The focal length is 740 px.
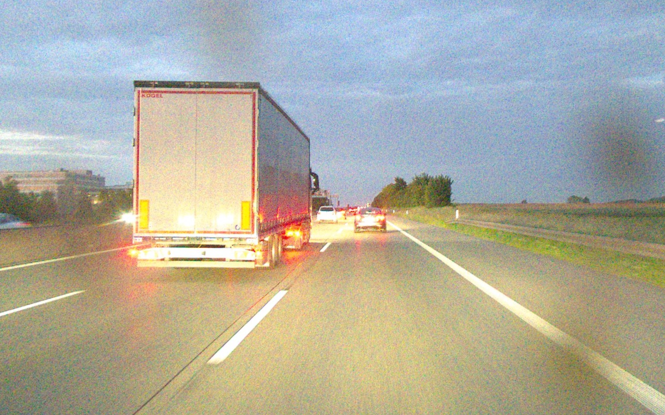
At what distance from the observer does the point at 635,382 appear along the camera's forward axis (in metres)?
6.48

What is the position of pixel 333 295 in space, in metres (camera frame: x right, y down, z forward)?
(0.03, 1.50, 13.36)

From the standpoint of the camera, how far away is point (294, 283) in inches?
603

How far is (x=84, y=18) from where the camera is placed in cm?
1363

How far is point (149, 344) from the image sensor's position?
337 inches

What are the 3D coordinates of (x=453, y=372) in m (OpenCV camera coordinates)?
(1.15, 1.50, 7.00)

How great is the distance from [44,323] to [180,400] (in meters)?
4.93

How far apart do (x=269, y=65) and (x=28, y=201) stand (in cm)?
6811

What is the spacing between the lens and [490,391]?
6239mm

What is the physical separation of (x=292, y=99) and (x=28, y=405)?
9.03m

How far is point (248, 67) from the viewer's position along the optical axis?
45.7 feet

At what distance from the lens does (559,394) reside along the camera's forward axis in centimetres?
608

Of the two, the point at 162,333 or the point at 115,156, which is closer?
the point at 162,333

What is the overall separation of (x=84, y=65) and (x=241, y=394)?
930cm

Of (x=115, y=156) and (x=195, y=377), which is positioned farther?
(x=115, y=156)

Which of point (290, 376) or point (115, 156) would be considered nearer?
point (290, 376)

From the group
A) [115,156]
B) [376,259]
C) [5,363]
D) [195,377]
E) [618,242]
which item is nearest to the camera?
[195,377]

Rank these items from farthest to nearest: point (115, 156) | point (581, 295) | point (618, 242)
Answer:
point (618, 242), point (115, 156), point (581, 295)

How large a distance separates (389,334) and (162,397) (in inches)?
141

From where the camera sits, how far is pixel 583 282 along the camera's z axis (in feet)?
49.7

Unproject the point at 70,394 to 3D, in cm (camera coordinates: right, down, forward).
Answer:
(-216, 148, 631)

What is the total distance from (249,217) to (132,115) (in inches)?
111

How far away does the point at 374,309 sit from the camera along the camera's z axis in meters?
11.4
